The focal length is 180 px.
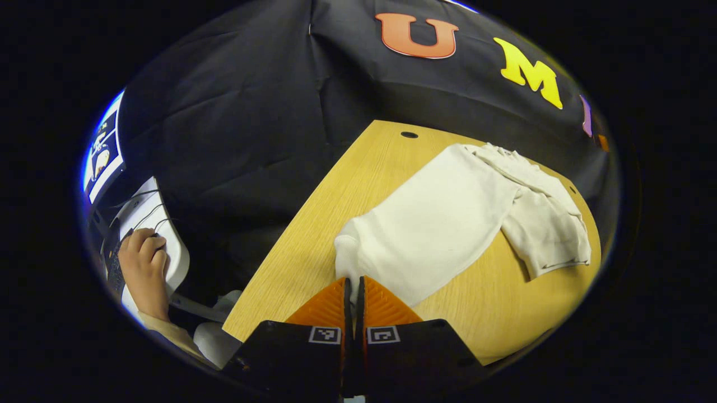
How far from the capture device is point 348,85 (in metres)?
0.526

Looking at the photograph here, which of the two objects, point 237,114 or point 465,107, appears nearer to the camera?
point 237,114

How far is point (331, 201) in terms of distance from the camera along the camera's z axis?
242 millimetres

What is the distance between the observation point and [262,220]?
66.6cm

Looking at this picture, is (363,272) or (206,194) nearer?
(363,272)

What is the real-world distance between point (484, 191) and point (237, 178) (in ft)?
2.237

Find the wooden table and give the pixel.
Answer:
(347, 190)

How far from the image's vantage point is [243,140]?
0.453 meters

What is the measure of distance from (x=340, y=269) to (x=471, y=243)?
15.6 centimetres

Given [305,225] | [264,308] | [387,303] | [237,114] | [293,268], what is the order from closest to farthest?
[387,303], [264,308], [293,268], [305,225], [237,114]

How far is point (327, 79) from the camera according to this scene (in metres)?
0.495

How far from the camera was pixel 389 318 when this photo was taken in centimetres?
8.0

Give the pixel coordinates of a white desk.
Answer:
[175,257]

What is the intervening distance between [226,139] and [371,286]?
1.930 feet

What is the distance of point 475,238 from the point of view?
184 mm

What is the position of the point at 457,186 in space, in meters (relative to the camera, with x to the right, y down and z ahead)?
(0.164, -0.034, 0.261)

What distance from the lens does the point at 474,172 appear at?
11.36 inches

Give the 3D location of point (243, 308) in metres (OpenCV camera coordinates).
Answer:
(-0.109, 0.113, 0.118)

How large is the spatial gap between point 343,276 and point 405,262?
0.064 m

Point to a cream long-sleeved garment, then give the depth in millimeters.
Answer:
[442,224], 202 millimeters
